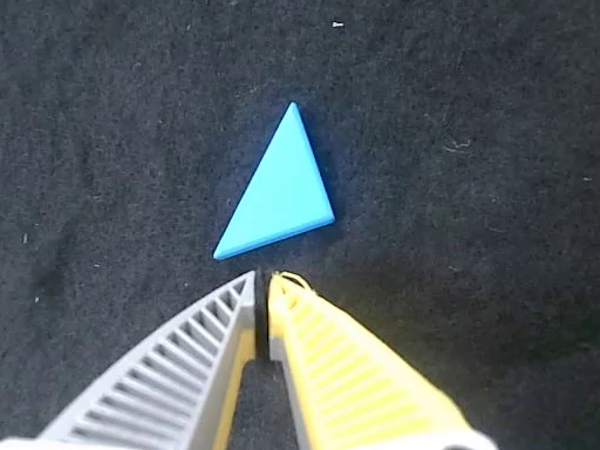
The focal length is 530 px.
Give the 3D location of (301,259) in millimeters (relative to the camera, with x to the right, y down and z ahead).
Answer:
(0, 9, 144)

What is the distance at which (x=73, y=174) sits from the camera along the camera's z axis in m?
0.16

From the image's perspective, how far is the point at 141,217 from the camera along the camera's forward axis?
15.2 cm

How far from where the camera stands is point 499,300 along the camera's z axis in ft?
0.44

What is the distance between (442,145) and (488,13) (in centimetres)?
3.9

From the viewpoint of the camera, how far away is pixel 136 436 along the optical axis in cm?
8.1

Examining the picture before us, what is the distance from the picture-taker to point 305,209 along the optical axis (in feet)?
0.45

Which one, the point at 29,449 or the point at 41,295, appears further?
the point at 41,295

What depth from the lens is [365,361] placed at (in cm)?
9.8

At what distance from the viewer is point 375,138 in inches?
5.70

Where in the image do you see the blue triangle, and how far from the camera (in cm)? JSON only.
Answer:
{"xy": [279, 190], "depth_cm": 13.9}

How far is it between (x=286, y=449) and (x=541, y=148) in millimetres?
101

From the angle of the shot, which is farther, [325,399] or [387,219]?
[387,219]

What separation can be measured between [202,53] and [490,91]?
8.2 cm

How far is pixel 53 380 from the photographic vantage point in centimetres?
15.1

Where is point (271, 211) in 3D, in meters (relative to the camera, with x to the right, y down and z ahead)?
(-0.007, -0.004, 0.138)

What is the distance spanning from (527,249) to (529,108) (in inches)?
1.44

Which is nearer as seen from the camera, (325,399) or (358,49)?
(325,399)
